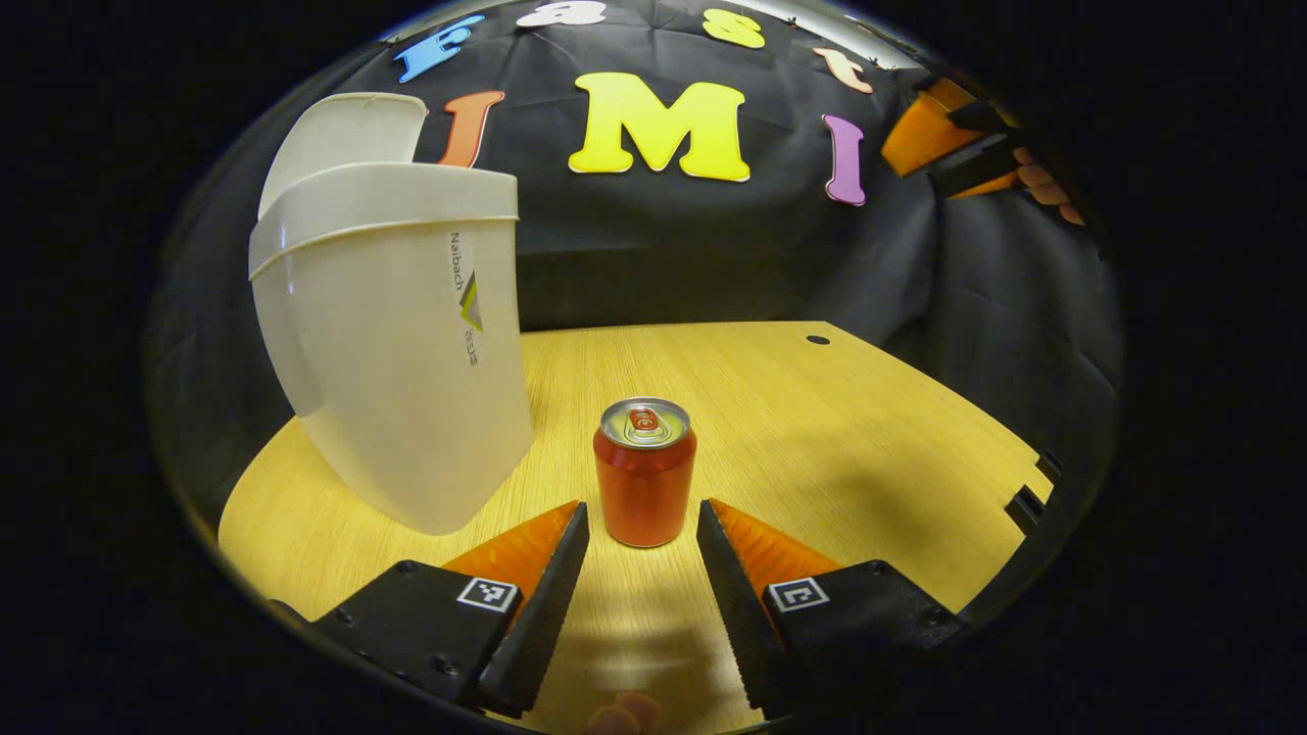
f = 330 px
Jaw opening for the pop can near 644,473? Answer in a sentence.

The estimated width of the pop can near 644,473 is 2.0 in.

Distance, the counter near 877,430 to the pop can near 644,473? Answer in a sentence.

Going straight from the counter near 877,430 to the pop can near 644,473 covers 13.0 in.

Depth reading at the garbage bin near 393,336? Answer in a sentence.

From the viewpoint of this photo, the garbage bin near 393,336 is 5.2 in away.

